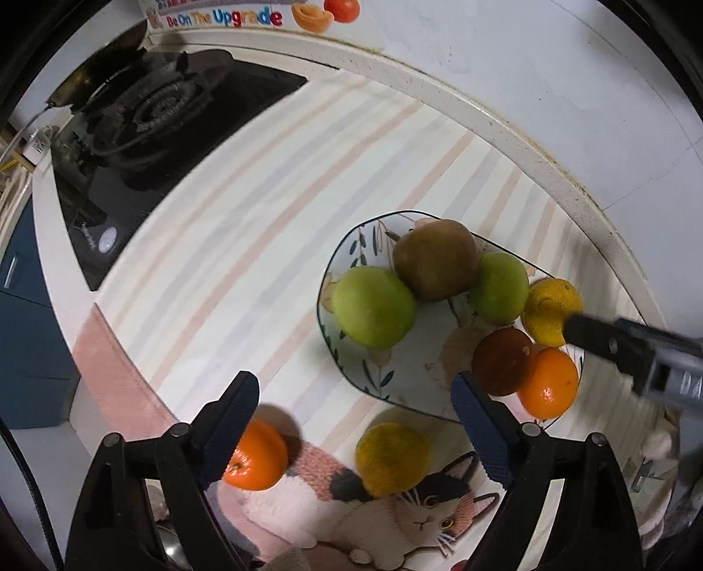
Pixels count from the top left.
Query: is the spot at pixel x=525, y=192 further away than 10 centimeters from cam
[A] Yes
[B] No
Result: [A] Yes
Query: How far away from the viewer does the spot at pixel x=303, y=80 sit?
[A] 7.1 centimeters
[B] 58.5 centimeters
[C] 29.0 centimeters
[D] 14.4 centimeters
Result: [C] 29.0 centimeters
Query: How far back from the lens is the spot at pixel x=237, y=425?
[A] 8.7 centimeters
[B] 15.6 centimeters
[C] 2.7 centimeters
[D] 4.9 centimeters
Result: [A] 8.7 centimeters
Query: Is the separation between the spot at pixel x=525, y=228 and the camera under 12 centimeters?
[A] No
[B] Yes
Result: [A] No
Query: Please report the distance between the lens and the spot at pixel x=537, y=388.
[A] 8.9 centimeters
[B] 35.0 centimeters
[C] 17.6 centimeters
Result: [C] 17.6 centimeters
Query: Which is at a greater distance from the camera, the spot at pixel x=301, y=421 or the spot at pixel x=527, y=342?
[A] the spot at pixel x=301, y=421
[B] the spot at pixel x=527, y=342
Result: [A] the spot at pixel x=301, y=421
